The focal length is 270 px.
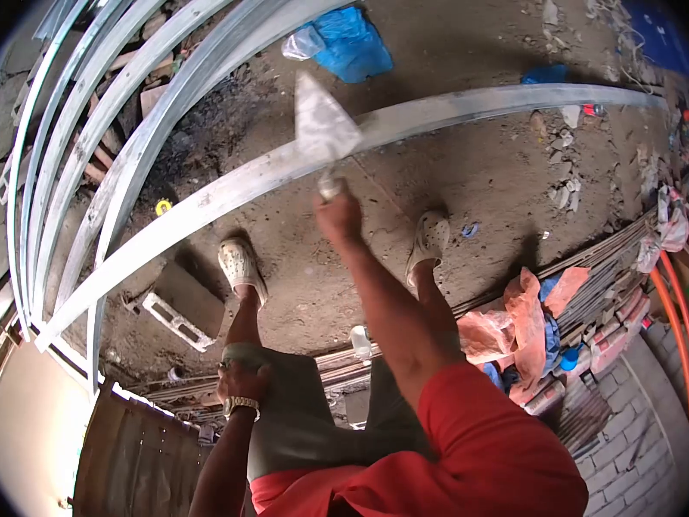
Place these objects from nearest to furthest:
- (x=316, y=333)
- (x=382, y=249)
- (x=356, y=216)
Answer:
(x=356, y=216) → (x=382, y=249) → (x=316, y=333)

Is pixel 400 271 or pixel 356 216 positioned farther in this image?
pixel 400 271

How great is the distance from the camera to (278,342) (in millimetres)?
1046

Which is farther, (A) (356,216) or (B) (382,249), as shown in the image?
(B) (382,249)

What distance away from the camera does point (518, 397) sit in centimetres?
158.0

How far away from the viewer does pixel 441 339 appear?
2.092 feet

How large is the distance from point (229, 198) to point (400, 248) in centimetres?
57.7

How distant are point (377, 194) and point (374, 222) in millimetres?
92

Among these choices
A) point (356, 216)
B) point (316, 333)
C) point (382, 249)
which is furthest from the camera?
point (316, 333)

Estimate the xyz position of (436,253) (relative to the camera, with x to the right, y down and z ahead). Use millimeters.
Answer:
(295, -19, 819)

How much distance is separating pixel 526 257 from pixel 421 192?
643mm

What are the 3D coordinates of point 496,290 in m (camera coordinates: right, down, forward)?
(0.675, 0.137, 1.037)

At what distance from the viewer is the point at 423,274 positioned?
806 millimetres

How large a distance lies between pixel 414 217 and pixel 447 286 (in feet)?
1.12

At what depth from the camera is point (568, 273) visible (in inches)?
38.67

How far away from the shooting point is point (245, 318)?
0.76 m

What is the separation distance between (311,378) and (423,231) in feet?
1.75

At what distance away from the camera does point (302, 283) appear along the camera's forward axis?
36.12 inches

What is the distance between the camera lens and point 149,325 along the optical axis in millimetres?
968

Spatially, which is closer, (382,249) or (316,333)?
(382,249)

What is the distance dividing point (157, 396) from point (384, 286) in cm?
187.3

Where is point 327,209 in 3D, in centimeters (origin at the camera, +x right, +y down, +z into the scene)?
(-3.0, -8.5, 45.4)

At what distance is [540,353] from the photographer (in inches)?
46.29
